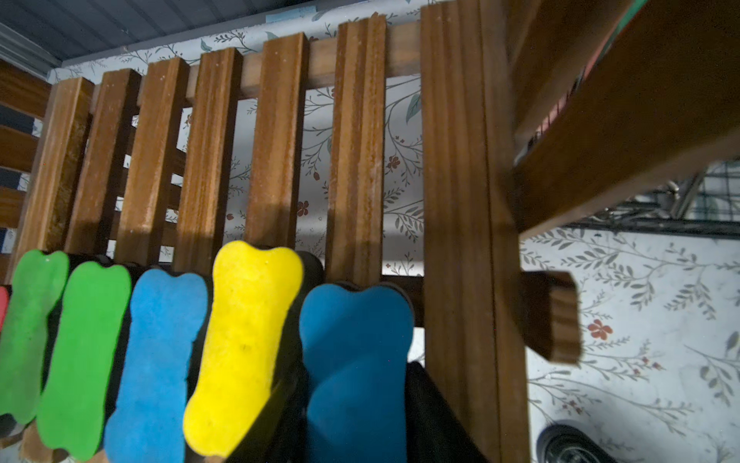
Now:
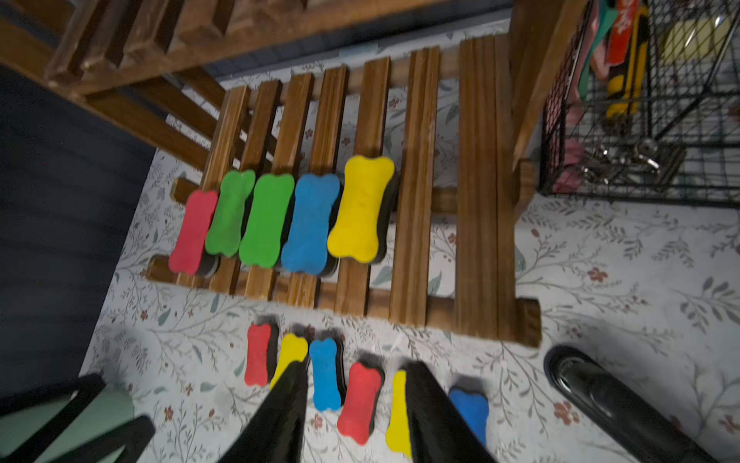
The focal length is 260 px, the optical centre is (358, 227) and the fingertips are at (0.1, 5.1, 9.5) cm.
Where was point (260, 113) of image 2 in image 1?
[101, 130]
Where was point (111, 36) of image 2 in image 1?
out of view
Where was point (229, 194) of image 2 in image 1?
[25, 297]
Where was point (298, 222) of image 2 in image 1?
[135, 371]
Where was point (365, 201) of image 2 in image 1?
[250, 340]
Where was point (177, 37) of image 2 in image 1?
out of view
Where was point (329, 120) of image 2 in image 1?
[208, 148]
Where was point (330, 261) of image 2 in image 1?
[191, 459]
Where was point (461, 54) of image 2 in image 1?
[423, 29]
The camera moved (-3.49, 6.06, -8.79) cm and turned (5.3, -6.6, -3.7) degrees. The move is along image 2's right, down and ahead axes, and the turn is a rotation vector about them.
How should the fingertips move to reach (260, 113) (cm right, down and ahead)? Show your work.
In image 1: (101, 130)
Lens distortion: small
With the camera's turn undone = (101, 130) rotated by (-5.3, 6.6, 3.7) degrees = (166, 151)
Disparity in x = 166 − 260 = -94 px
Pixels from centre = 166 − 358 = -192 px
Depth = (focal length × move right − pixels from centre × move ahead) / disparity = (260 × (-3.49) − (-192) × (-8.79)) / (-94) = (-907.4 − 1687.68) / (-94) = -2595.08 / (-94) = 27.6 cm
Right of the camera ≈ -10.4 cm
Down from the camera ≈ -11.3 cm
From the fingertips = (right, down, depth) − fingertips = (-10.4, -11.3, 27.6) − (0.1, 5.1, 9.5) = (-10.5, -16.4, 18.1) cm
Is that point where the fingertips would close? no
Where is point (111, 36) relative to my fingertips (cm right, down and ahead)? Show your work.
In image 1: out of view, so can't triangulate
Estimated depth ≈ 15.0 cm
Right of the camera ≈ -14.3 cm
Down from the camera ≈ -10.3 cm
From the fingertips = (right, down, depth) − fingertips = (-14.3, -10.3, 15.0) − (0.1, 5.1, 9.5) = (-14.4, -15.4, 5.5) cm
Is that point where the fingertips would close? no
